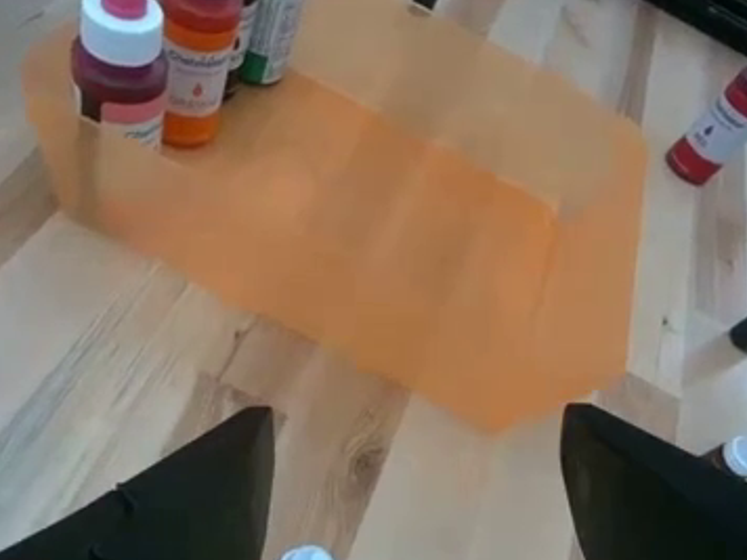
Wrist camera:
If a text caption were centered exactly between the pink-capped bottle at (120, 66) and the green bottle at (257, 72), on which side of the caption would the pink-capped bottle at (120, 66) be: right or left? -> Left
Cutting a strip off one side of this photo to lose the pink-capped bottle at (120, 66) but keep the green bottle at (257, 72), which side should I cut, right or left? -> Left
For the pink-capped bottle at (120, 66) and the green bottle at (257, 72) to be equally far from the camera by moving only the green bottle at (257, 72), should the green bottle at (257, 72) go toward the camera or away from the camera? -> Toward the camera
